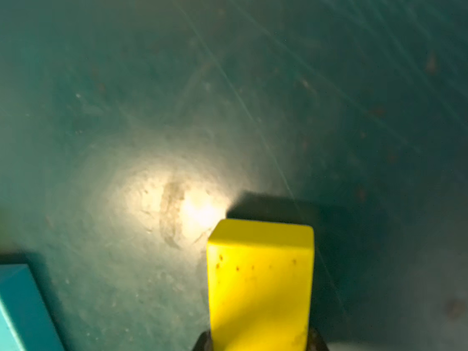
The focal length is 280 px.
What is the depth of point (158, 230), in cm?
10.0
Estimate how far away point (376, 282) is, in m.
0.087
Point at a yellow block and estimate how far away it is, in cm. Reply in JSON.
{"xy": [259, 254], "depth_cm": 7.5}
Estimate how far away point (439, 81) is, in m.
0.068
